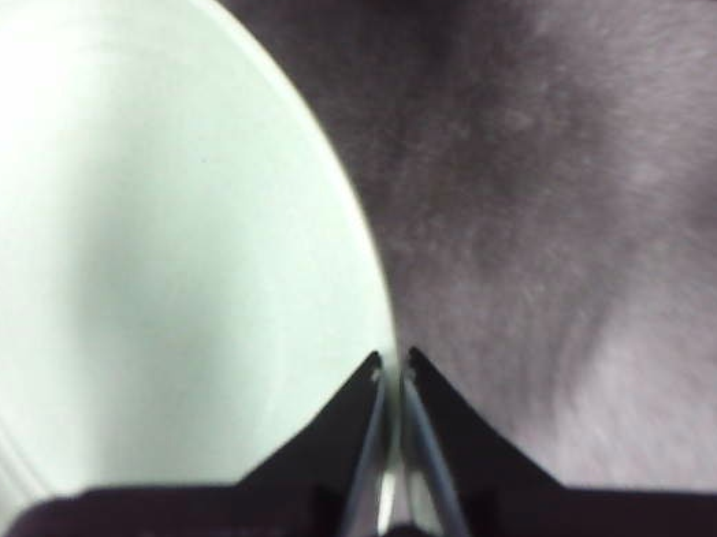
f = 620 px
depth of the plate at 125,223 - 0.20 m.
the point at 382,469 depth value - 0.11 m.
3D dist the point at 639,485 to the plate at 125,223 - 0.17 m.
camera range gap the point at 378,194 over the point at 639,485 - 0.04 m.
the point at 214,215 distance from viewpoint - 0.18 m.
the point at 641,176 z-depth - 0.17 m.
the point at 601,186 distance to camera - 0.18 m.
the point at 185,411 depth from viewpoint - 0.20 m.
